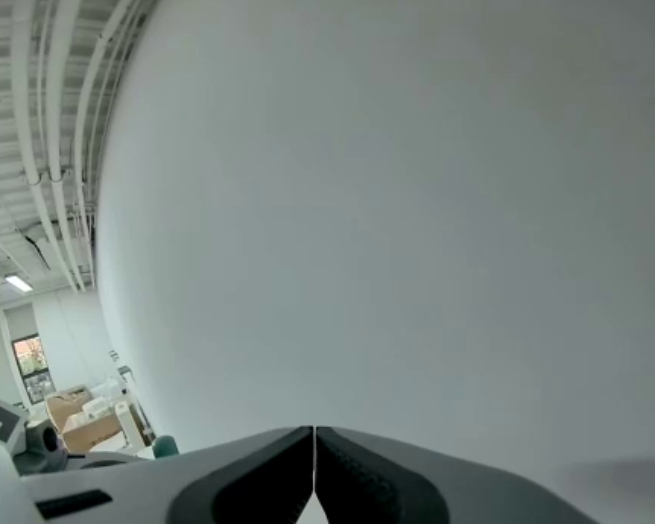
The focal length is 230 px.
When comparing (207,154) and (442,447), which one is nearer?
(442,447)

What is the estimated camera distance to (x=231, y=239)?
24.9 cm

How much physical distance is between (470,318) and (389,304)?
0.052m

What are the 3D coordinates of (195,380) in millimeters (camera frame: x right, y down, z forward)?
(-267, 228, 376)

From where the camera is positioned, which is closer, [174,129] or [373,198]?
[373,198]

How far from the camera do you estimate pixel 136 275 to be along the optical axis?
0.590 metres

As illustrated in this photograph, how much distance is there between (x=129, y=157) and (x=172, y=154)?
435 millimetres

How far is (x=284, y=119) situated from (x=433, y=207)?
15.0 cm

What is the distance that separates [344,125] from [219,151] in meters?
0.170

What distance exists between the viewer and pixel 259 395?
0.807ft

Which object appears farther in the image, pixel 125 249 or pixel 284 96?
pixel 125 249

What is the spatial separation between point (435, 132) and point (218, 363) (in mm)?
368

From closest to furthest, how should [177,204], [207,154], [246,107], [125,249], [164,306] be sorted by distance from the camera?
[246,107]
[207,154]
[177,204]
[164,306]
[125,249]

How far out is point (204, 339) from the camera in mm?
321

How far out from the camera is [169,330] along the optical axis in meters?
0.430

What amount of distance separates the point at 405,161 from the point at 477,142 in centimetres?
4.4

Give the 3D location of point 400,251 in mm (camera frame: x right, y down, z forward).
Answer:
(46, -7, 144)

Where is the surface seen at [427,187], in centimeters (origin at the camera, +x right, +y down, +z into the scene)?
(5.9, -4.6, 13.3)

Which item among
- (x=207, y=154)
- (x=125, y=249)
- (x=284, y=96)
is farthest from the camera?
(x=125, y=249)

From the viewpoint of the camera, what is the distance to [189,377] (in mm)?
397

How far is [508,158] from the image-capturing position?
0.347 feet

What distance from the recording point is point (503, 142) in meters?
0.106

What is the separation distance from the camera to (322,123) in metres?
0.172
